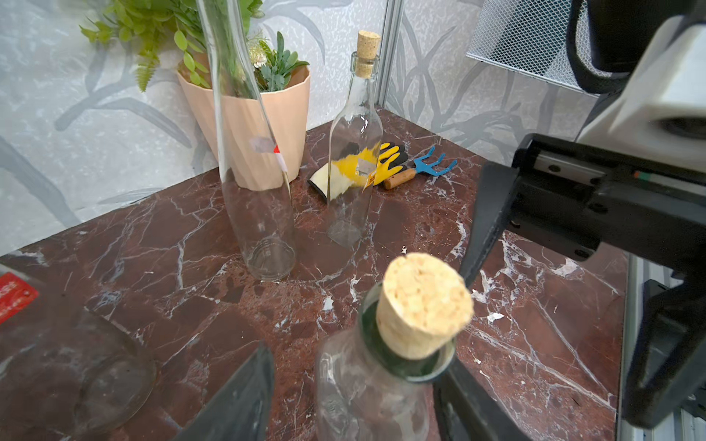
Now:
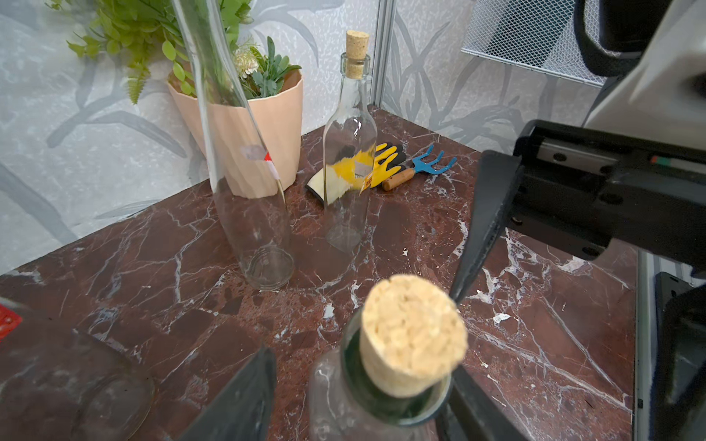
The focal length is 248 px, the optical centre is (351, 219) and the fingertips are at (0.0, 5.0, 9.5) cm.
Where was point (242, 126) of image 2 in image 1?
[251, 118]
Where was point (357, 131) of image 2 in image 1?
[364, 129]
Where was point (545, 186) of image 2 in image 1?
[541, 193]
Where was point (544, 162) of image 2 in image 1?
[540, 172]
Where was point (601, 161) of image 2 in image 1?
[591, 174]
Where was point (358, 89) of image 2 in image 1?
[366, 88]
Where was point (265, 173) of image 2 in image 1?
[271, 165]
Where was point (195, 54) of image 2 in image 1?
[213, 46]
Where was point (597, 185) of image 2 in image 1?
[587, 195]
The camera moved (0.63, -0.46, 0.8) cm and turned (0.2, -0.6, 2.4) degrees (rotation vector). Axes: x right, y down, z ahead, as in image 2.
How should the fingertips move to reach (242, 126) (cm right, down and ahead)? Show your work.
In image 1: (251, 118)
Lens distortion: small, but non-square pixels can throw off triangulation
Depth by eye ≈ 21.4 cm
Right of the camera ≈ -9.5 cm
Down from the camera ≈ -7.5 cm
From the fingertips = (right, down, depth) - fingertips = (-9.5, -7.5, 21.4) - (0.0, 5.0, 9.5) = (-9.5, -12.5, 11.9) cm
Between the fingers? no
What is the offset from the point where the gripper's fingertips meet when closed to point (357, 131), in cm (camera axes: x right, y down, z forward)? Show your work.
In image 1: (364, 129)
Lens distortion: small
Corrected for the turn = (364, 129) rotated by (-0.2, 0.6, -2.4) degrees = (363, 129)
Parallax in x = 363 - 357 = 6 px, too small to triangulate
Depth by eye ≈ 28.2 cm
Right of the camera ≈ 0.7 cm
Down from the camera ≈ -9.3 cm
From the fingertips = (right, down, depth) - fingertips = (0.7, -9.3, 28.2) - (0.0, 5.0, 9.5) = (0.7, -14.3, 18.7) cm
Between the fingers? no
